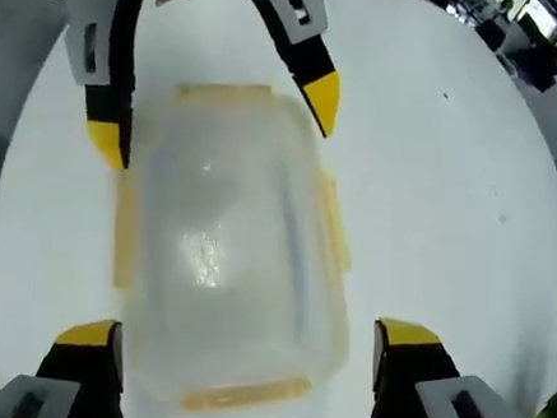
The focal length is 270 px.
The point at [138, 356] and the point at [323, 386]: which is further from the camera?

The point at [323, 386].

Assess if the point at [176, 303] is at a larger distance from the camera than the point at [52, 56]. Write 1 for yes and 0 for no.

0

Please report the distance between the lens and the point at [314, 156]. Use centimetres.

Roughly 24.3 cm.

